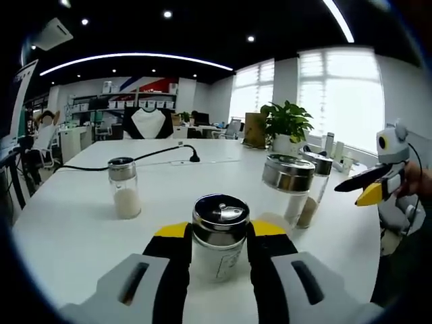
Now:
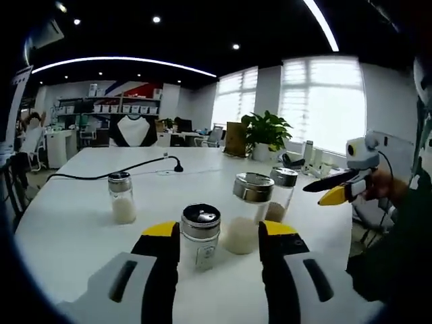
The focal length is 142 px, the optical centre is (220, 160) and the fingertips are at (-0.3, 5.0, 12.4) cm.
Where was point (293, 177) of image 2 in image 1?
[328, 163]
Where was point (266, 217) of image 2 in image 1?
[303, 210]
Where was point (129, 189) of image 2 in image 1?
[132, 177]
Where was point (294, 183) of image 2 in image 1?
[329, 172]
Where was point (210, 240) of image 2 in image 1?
[233, 246]
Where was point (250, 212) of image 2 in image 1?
[281, 206]
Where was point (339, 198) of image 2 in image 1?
[377, 197]
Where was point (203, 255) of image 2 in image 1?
[227, 264]
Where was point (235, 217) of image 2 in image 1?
[260, 213]
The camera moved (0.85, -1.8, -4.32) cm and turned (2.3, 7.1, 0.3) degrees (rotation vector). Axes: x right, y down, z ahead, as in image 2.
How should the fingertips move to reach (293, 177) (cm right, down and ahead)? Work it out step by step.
Match in image 1: (328, 163)
Lens distortion: too large to triangulate
Depth by eye ≈ 22.6 cm
Right of the camera ≈ 13.0 cm
Down from the camera ≈ 3.0 cm
Offset = (right, down, depth) - fingertips = (13.0, 3.0, 22.6) - (-0.3, 5.0, 12.4) = (13.3, -2.0, 10.2) cm
Between the fingers? no
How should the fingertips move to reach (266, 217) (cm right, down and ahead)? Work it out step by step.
Match in image 1: (303, 210)
Lens distortion: too large to triangulate
Depth by eye ≈ 25.2 cm
Right of the camera ≈ 9.1 cm
Down from the camera ≈ 11.1 cm
Offset = (right, down, depth) - fingertips = (9.1, 11.1, 25.2) - (-0.3, 5.0, 12.4) = (9.4, 6.1, 12.8) cm
Between the fingers? no
